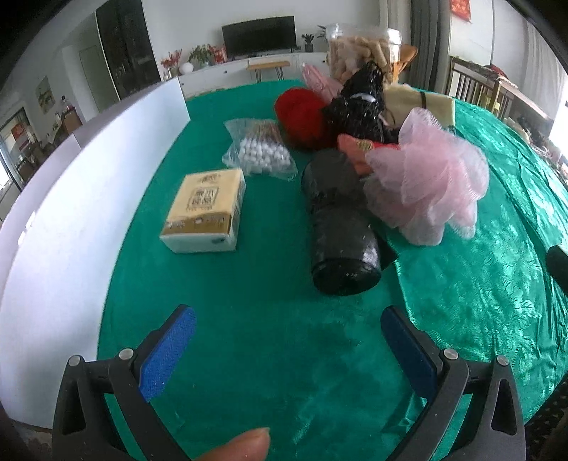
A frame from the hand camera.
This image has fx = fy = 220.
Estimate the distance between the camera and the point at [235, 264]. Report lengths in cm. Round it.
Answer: Depth: 18 cm.
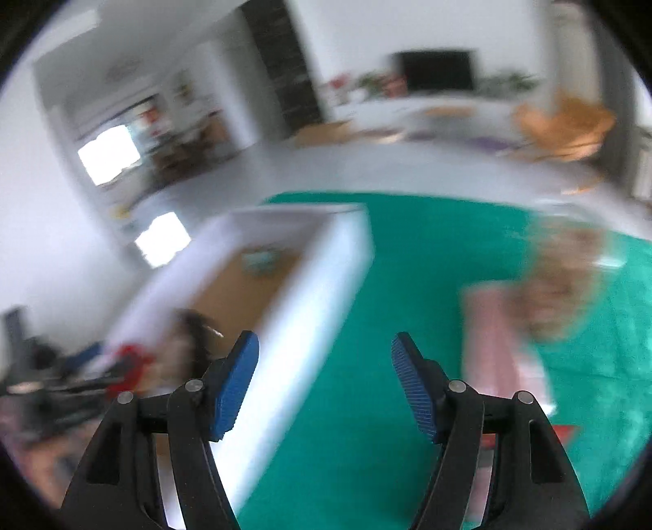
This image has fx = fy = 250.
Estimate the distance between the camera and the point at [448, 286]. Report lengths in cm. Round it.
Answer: Depth: 31 cm.
